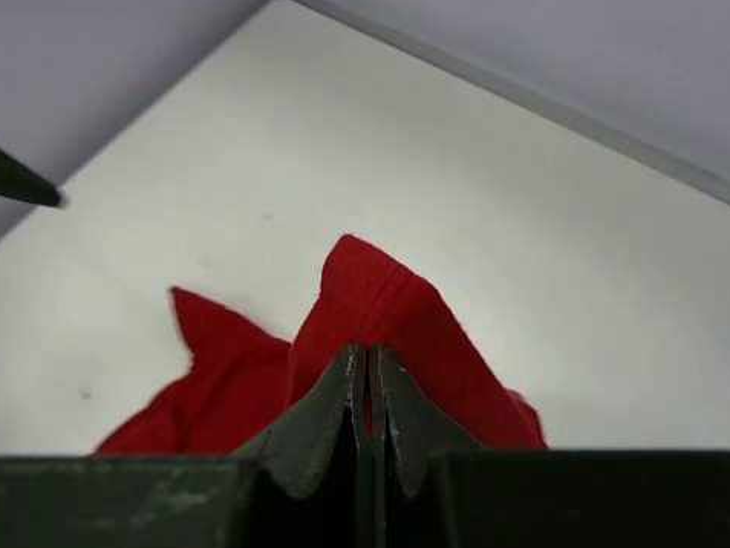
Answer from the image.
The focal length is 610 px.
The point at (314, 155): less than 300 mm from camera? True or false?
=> false
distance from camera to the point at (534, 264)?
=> That's 593 mm.
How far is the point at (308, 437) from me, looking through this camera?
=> It's 87 mm away.
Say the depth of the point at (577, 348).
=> The depth is 544 mm.
